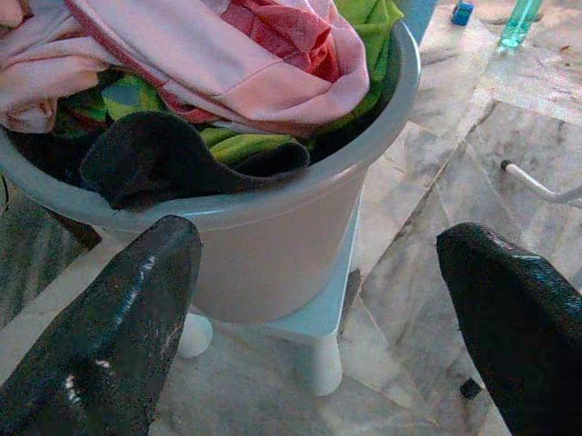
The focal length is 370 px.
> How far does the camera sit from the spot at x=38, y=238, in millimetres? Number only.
847
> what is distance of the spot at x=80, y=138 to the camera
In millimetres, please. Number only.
241
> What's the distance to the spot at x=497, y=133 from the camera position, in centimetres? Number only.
97.6
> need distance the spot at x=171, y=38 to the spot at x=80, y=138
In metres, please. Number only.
0.098
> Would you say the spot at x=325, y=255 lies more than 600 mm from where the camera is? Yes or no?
No.
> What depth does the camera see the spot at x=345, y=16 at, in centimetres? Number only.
27.2
